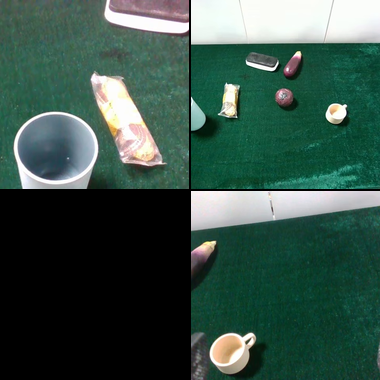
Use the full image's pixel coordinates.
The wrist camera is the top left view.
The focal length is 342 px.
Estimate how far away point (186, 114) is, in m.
0.447
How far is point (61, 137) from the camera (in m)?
0.342
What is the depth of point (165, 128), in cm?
43.5
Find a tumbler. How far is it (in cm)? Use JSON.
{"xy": [55, 163], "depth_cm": 38.2}
